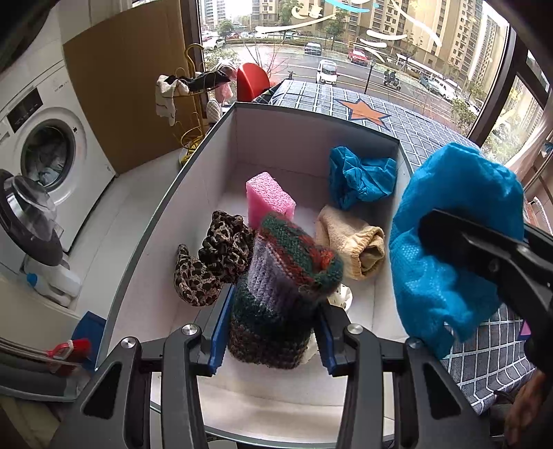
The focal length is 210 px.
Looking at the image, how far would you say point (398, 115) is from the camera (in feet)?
1.453

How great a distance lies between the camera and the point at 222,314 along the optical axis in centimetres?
8.9

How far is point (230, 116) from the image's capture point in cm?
20.8

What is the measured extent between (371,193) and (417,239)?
0.450 feet

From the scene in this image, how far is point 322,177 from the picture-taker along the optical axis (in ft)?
0.921

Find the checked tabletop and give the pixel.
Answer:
[484,349]

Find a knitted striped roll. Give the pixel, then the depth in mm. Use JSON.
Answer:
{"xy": [280, 286], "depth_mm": 79}

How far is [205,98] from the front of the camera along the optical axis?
3.193 ft

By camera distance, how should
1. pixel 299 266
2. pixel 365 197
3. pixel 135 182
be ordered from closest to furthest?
pixel 299 266 → pixel 365 197 → pixel 135 182

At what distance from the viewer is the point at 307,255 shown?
0.252ft

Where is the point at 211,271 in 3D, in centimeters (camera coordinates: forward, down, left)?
(17.2, 3.0, 5.1)

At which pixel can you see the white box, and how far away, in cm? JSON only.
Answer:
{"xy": [193, 162], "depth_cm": 16.1}

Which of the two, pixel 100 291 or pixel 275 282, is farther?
pixel 100 291

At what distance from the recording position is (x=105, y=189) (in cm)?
99.9

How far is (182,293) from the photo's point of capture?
131 millimetres

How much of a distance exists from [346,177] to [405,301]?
0.499 ft

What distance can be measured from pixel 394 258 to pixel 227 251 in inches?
5.15

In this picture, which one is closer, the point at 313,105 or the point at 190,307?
the point at 190,307

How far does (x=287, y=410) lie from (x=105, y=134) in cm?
133.9

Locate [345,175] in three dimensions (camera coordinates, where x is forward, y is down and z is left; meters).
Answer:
(0.197, -0.060, -0.074)
